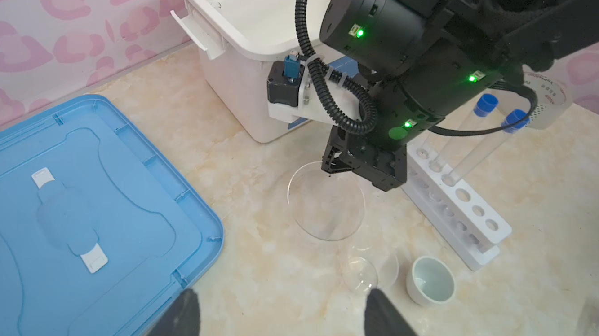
<question>After spinning the image a full circle, would the cup lie left or right of centre?</question>
<answer>Right.</answer>
<question>Which image half, left or right, should the arm drop a lid in so it shares a side with the cup?</question>
<answer>Right.</answer>
